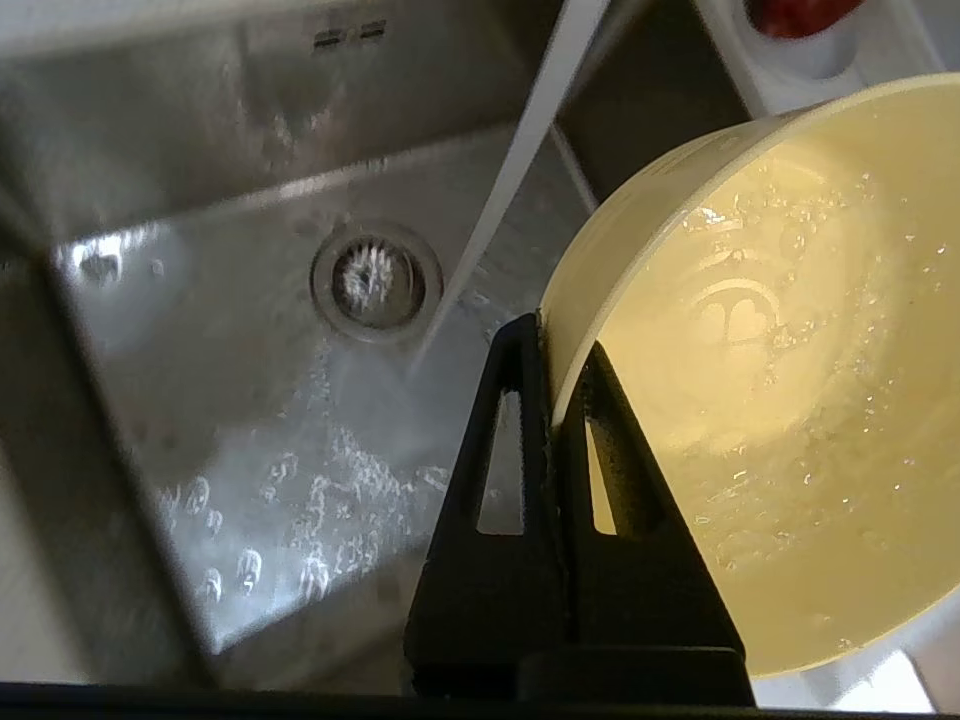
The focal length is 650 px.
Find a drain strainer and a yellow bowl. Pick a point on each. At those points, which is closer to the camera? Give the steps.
Drain strainer: at (375, 268), depth ≈ 58.1 cm
Yellow bowl: at (837, 278), depth ≈ 16.9 cm
Depths: 16.9 < 58.1
Closer: yellow bowl
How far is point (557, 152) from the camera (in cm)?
64.4
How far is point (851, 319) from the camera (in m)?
0.173
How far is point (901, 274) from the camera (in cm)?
16.4
